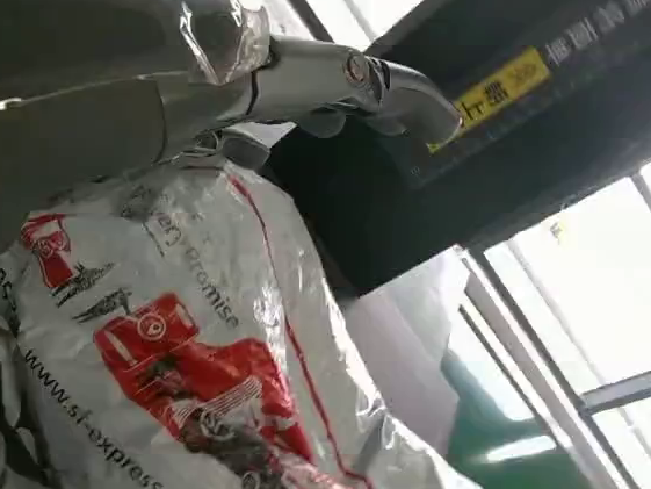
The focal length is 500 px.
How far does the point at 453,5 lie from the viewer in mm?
336

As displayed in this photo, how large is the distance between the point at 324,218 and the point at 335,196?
2.3 centimetres

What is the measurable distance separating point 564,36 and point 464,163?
0.334 ft

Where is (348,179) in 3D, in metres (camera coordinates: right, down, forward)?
(0.019, -0.052, 0.402)

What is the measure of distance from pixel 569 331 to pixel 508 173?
2844 mm

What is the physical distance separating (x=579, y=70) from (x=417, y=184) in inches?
5.18

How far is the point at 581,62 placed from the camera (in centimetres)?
31.7

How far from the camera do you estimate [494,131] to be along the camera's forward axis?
349 mm

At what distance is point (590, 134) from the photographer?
12.92 inches

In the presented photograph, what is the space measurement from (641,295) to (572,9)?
2839 millimetres

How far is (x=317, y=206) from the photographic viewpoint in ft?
1.381

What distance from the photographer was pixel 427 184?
378mm

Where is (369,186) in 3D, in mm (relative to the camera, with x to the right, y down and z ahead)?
(35, -46, 397)

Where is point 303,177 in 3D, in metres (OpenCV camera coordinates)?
(-0.018, -0.056, 0.419)

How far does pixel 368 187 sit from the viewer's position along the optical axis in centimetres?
39.7

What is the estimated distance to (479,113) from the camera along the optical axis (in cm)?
34.9

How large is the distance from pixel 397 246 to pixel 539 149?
5.06 inches

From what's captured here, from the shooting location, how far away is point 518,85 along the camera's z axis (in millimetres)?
334
